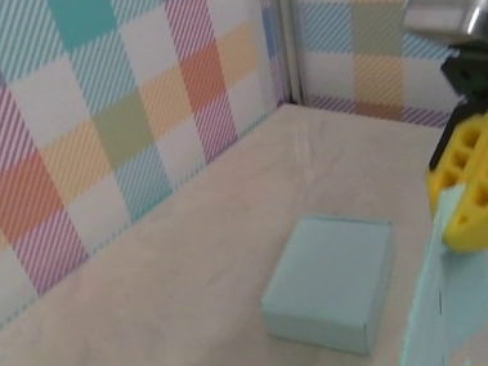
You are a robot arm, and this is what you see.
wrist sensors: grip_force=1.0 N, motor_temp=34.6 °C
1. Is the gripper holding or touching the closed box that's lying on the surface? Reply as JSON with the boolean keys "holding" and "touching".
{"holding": false, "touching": false}
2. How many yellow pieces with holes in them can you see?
There is one yellow piece with holes in it.
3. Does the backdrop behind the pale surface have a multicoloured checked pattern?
Yes, it does.
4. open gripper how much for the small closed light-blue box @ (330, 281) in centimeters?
It measures about 11.3 centimeters.
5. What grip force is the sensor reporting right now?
The reported grip force is 1.0 N.
